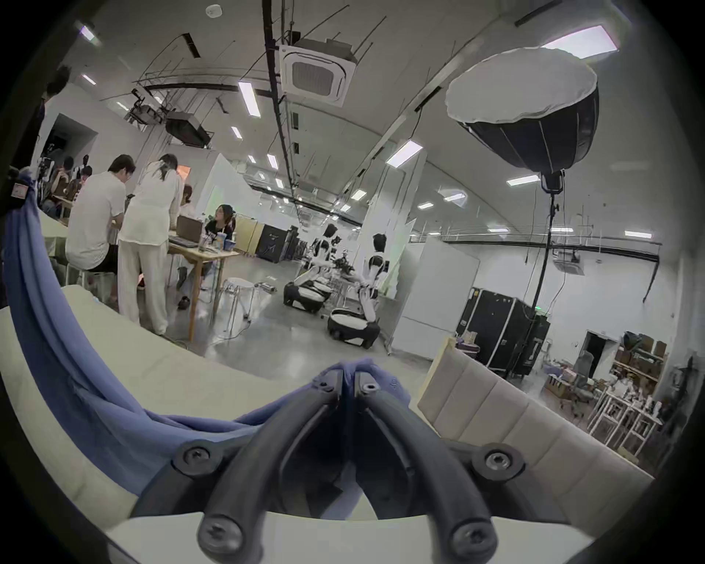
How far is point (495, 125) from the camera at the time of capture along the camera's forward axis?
0.50 m

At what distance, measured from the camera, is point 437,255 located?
9.104ft

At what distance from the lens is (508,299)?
10.143 feet

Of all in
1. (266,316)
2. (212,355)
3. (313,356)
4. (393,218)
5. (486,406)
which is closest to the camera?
(486,406)

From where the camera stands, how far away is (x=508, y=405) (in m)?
0.48

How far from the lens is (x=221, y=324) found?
1.89 m

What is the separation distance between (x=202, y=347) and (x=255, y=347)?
1.669ft

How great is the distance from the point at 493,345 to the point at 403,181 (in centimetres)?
479.3

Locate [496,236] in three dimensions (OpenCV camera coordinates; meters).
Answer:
(5.157, -1.629, 6.218)

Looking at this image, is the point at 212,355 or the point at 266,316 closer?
the point at 212,355

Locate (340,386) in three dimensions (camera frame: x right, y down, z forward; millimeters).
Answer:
(-6, 49, 91)

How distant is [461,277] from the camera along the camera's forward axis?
9.255 ft

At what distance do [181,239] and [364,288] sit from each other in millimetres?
2176

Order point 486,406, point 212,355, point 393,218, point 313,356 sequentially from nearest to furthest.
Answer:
point 486,406 → point 212,355 → point 313,356 → point 393,218

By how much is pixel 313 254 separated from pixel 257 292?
1.19 meters

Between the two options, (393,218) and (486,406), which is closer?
(486,406)

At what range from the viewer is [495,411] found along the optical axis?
511 millimetres

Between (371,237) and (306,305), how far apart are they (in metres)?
3.02

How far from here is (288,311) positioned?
311.8 centimetres

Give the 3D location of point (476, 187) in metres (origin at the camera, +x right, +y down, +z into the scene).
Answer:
(4.051, -3.094, 5.601)

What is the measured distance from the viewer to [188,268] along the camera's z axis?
84.57 inches

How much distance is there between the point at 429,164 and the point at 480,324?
4995 mm

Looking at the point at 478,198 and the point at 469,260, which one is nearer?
the point at 469,260
